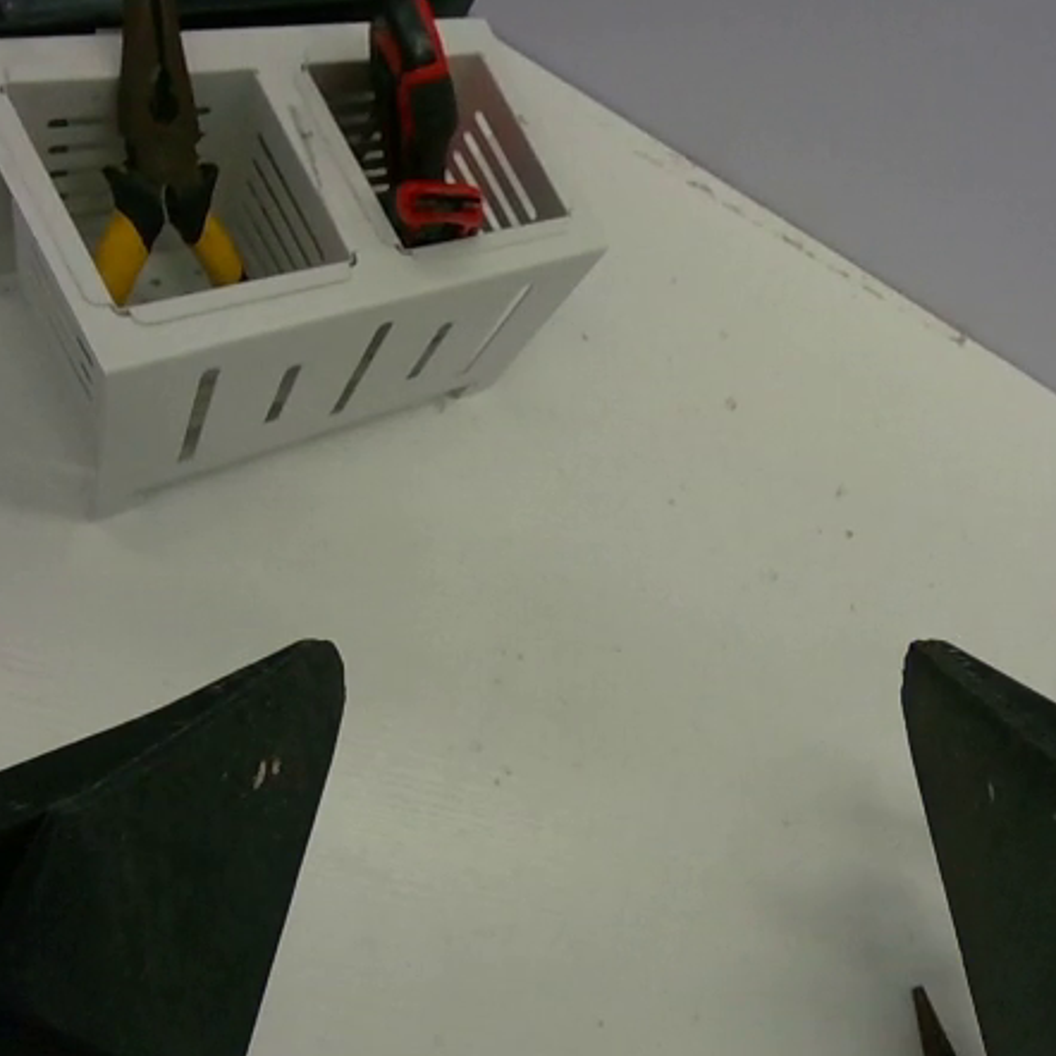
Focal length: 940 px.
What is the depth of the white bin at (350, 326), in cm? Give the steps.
Real size ≈ 14.5 cm
Edges: (210, 31), (342, 423)
Apparent size = √((342 - 210)² + (423 - 31)²) = 414 px
Distance from the camera = focal length × real size / apparent size = 940 × 14.5 / 414 = 32.9 cm
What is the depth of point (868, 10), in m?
0.495
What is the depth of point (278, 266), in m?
0.357
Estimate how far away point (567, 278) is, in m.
0.372
